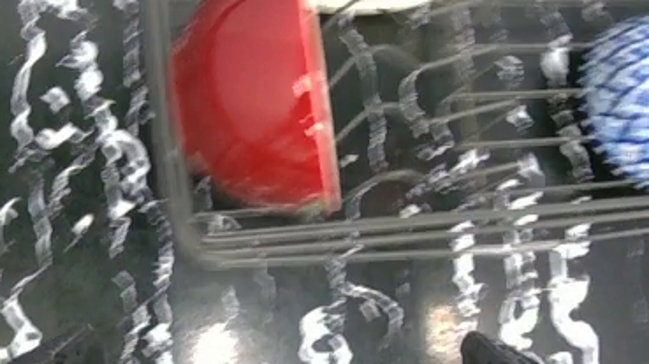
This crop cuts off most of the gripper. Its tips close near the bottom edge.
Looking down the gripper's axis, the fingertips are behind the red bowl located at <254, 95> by 14.2 centimetres.
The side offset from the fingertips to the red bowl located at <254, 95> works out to 1.5 centimetres left.
